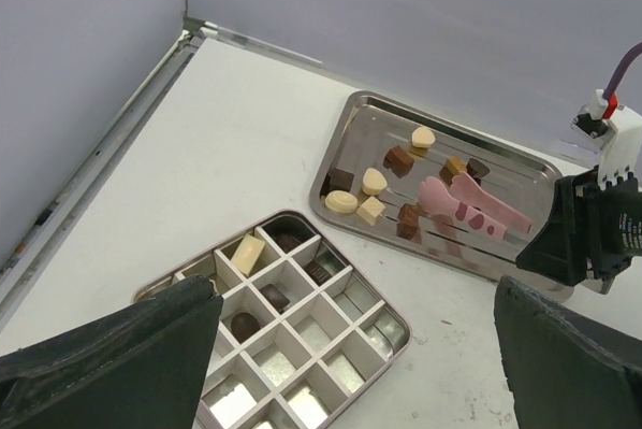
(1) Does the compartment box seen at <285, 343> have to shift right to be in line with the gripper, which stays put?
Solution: yes
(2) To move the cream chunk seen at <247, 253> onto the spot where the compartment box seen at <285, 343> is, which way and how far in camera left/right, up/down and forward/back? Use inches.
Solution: right by 1.6 in / down by 3.0 in / back by 1.1 in
